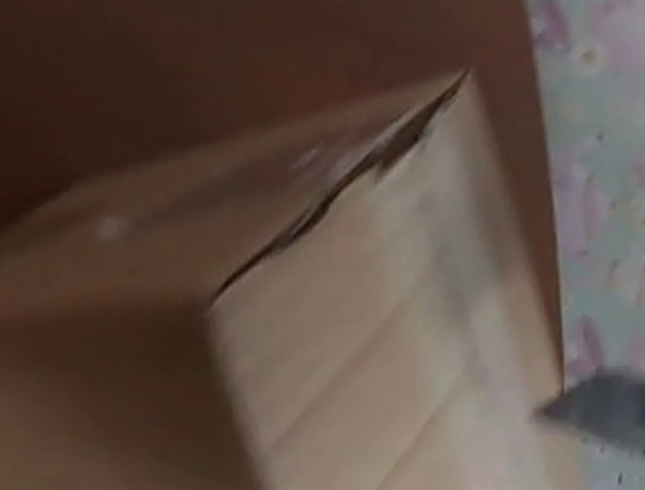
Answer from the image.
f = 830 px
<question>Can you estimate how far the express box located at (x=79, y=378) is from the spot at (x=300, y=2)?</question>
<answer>around 33.7 centimeters</answer>
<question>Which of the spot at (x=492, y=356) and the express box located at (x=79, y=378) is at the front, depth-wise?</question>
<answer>the express box located at (x=79, y=378)</answer>
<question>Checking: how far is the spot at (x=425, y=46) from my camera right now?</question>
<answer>around 55.9 centimeters</answer>
